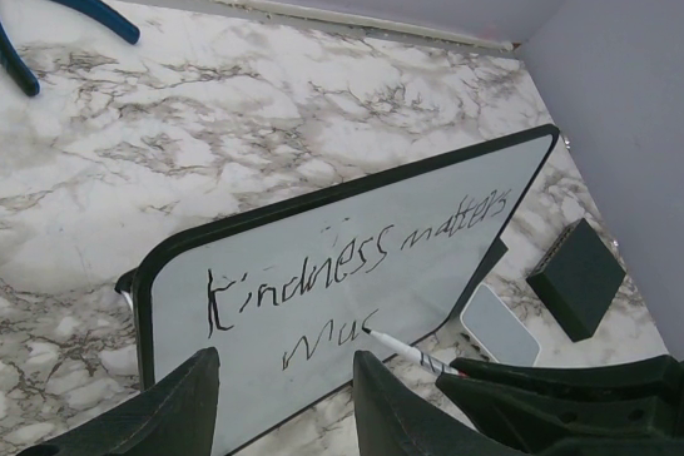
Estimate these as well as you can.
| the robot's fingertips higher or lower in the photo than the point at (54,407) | higher |
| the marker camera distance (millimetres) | 323 |
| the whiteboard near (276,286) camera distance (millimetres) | 228 |
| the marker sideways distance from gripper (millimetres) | right 76 |
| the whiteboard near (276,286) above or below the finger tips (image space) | above |
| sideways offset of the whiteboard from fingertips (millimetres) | left 8 |
